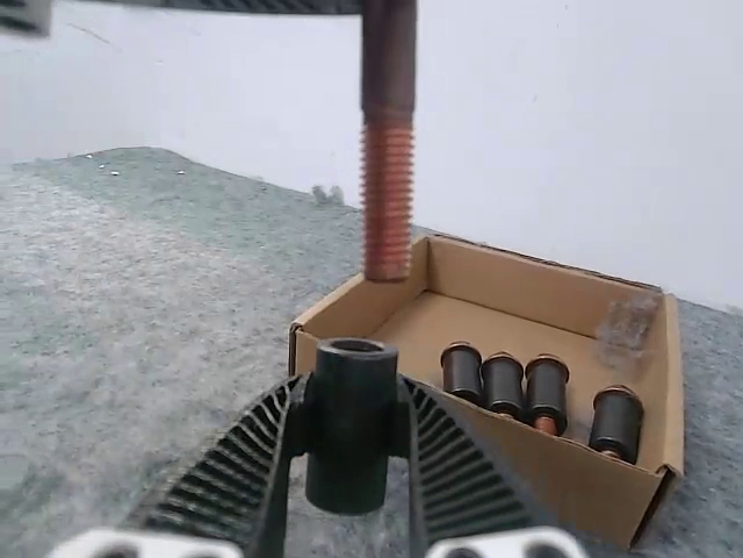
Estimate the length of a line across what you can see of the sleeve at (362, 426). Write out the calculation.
True span: about 2.0 cm
Opposite edges: (307, 426), (395, 426)
Span in the image = 395 - 307 = 88 px
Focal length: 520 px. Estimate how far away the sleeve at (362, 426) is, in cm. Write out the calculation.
Depth = focal length * true span / span in the image = 520 * 2.0 / 88 = 11.8 cm
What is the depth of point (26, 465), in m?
0.209
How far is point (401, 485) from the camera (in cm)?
20.2
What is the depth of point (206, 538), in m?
0.075
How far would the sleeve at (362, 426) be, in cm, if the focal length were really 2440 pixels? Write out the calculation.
Depth = focal length * true span / span in the image = 2440 * 2.0 / 88 = 55.5 cm
